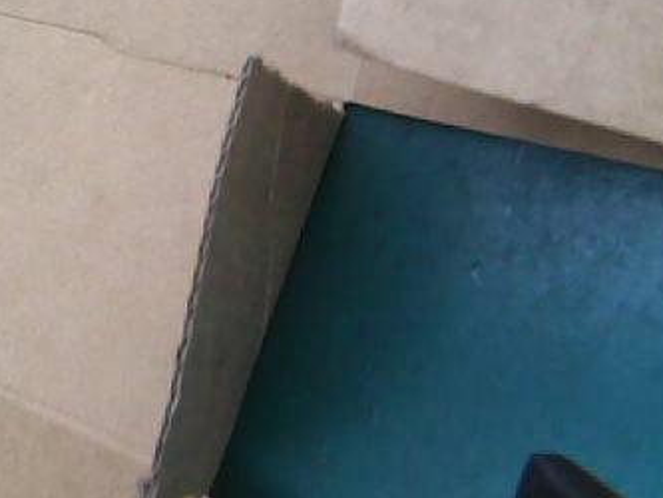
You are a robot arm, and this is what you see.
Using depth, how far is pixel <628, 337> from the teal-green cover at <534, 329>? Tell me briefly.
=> Just about 1.9 centimetres.
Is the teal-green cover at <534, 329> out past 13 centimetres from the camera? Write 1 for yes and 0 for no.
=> 1
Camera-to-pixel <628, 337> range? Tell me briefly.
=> Somewhere near 22.1 centimetres.
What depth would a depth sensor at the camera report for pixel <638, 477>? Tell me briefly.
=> Maybe 21.9 centimetres.
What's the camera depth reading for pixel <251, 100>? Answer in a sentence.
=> I'd say 20.4 centimetres.
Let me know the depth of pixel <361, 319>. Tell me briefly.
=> Around 24.4 centimetres.
